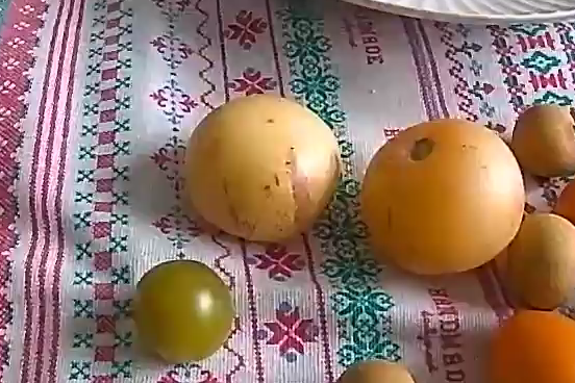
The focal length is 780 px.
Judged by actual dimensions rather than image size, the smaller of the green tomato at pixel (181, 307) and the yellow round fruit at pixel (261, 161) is the green tomato.
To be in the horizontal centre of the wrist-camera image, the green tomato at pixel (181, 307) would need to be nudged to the right.
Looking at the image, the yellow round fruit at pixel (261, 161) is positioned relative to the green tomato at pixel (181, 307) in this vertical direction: up.
